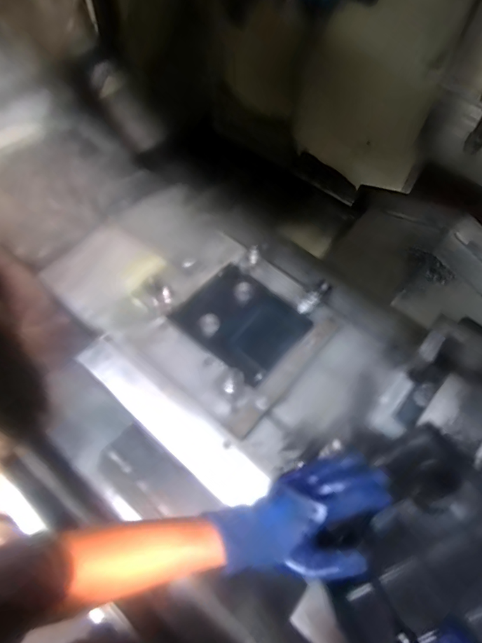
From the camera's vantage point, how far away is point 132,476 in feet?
3.618

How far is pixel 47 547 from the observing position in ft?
1.194

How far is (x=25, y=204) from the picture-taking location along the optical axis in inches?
55.43

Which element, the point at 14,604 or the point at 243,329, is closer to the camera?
the point at 14,604

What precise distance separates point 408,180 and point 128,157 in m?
1.106

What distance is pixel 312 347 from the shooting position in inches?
35.12

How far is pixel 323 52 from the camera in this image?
56.96 inches

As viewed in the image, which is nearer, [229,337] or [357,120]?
[229,337]

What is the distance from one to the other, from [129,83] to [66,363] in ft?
3.490

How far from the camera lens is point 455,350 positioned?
0.769 meters

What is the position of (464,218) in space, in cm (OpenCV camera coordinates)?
(77.9, -35.7, 143.9)

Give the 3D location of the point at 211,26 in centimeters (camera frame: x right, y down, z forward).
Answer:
(-11.1, -112.4, 157.4)

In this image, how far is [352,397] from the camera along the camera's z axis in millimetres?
826

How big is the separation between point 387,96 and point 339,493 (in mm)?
1400

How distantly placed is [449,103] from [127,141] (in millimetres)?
1197

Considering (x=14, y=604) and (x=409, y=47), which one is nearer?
(x=14, y=604)

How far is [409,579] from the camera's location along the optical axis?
1.349 feet

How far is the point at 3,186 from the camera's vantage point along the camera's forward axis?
1341 mm

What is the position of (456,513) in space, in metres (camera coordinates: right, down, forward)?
(0.230, 0.204, 0.441)

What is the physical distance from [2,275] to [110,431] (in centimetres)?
77.9

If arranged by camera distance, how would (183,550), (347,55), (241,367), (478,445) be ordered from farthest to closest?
(347,55) > (241,367) > (478,445) > (183,550)

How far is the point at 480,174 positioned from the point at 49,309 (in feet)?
5.245

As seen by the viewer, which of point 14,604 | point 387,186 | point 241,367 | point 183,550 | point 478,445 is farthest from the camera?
point 387,186
